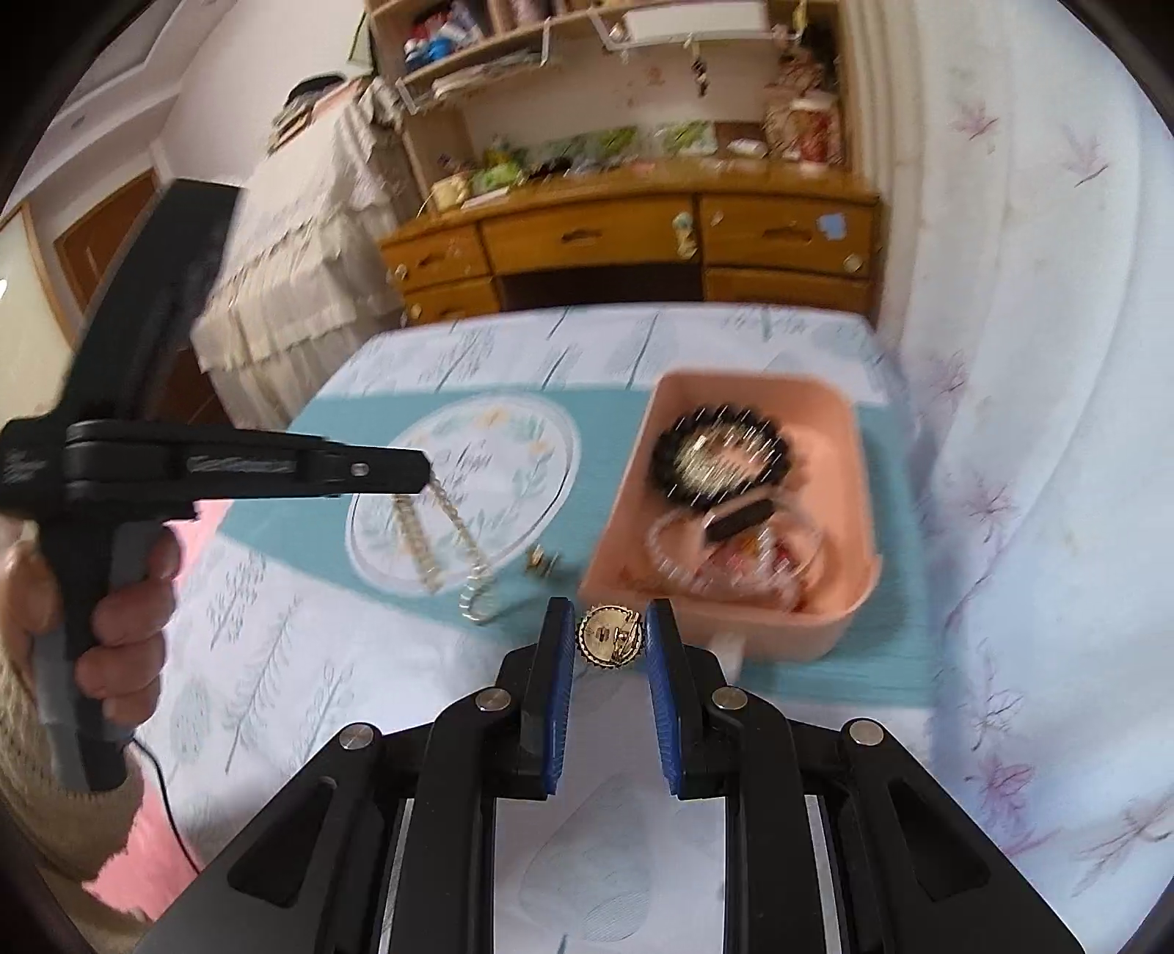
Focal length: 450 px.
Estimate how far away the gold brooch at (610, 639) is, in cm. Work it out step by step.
Physical size ≈ 1.7 cm
Opposite edges: (610, 605), (610, 668)
Size in pixels = 668 - 605 = 63 px
Depth = focal length * physical size / size in pixels = 450 * 1.7 / 63 = 12.1 cm
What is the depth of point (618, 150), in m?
1.066
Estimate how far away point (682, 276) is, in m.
0.837
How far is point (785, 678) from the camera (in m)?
0.198
